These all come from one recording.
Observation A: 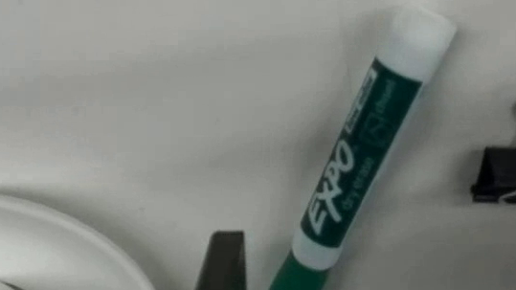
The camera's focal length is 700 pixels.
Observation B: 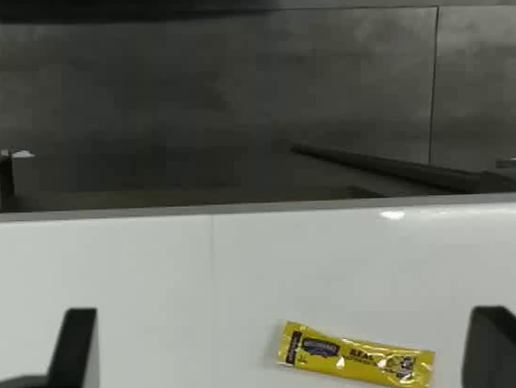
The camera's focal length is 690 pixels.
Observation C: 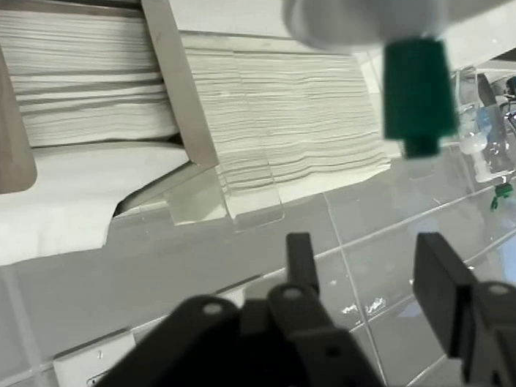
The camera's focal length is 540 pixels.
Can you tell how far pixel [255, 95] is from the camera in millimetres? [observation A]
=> The camera sees pixel [255, 95] at a depth of 218 millimetres.
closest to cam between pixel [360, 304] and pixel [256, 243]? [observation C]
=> Depth-wise, of pixel [360, 304] and pixel [256, 243], the nearer is pixel [256, 243].
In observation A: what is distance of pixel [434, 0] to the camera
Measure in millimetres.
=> The z-distance from the camera to pixel [434, 0] is 205 millimetres.
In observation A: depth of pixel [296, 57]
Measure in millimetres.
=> The camera sees pixel [296, 57] at a depth of 212 millimetres.
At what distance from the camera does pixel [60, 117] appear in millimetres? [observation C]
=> The photo places pixel [60, 117] at a depth of 312 millimetres.
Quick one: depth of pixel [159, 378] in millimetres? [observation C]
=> Pixel [159, 378] lies at roughly 97 millimetres from the camera.
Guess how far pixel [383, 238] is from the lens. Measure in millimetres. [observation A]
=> Along the camera's viewing axis, pixel [383, 238] is 250 millimetres out.
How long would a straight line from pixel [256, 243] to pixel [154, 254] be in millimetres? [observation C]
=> The distance of pixel [256, 243] from pixel [154, 254] is about 131 millimetres.
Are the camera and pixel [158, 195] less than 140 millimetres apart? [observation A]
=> No.
